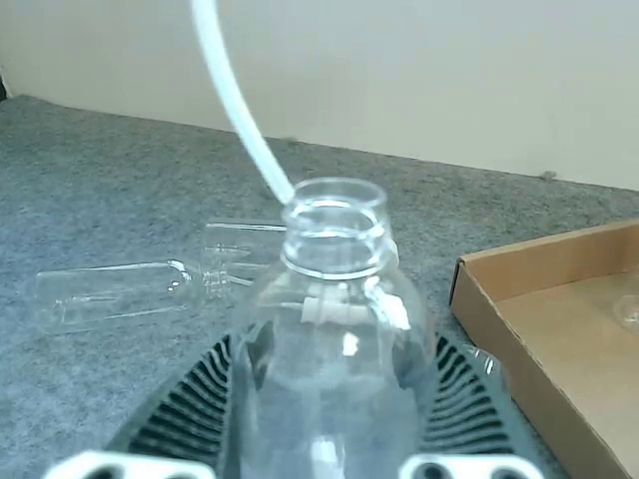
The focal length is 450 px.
the spot at (101, 393) distance from lens: 10 inches
the spot at (453, 298) distance from lens: 11 inches
the spot at (122, 245) depth (from camera): 14 inches
depth reading for the spot at (173, 156): 19 inches
